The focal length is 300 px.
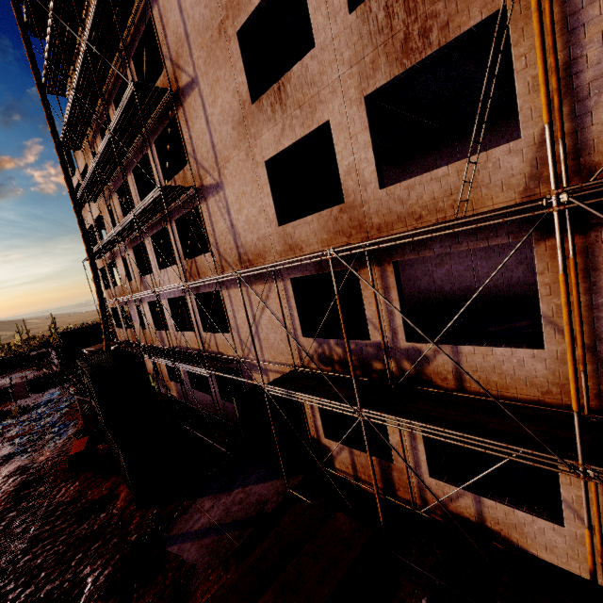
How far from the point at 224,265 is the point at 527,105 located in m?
11.2

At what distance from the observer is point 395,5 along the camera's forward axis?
6.31 m

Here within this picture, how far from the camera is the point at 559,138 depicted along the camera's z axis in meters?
4.90

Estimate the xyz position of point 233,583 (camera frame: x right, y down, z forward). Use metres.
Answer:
(-1.72, 7.09, 7.57)

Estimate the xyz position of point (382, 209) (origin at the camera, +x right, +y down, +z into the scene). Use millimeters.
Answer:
(2033, -2318, 7609)

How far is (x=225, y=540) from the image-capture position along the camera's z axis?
9.59m

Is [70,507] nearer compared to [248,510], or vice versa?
[248,510]

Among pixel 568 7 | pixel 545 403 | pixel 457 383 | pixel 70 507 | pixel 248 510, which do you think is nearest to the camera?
pixel 568 7

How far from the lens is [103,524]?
11.6 metres

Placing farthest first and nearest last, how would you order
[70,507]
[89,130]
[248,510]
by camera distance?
1. [89,130]
2. [70,507]
3. [248,510]

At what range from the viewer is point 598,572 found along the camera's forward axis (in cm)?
620

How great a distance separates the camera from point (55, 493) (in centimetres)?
1449

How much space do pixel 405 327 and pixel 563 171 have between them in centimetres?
447

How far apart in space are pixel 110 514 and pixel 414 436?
12243 mm

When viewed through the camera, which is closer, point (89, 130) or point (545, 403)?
point (545, 403)

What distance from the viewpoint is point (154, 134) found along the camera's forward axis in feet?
49.9

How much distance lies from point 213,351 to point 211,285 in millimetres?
3895

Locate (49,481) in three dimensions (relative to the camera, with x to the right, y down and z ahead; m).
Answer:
(-12.89, 9.22, 15.41)

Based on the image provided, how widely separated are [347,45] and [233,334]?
11458mm

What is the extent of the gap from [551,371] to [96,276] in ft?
82.9

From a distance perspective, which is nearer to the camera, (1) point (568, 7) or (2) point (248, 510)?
(1) point (568, 7)

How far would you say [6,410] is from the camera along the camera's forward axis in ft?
97.7

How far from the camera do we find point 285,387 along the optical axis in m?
9.77
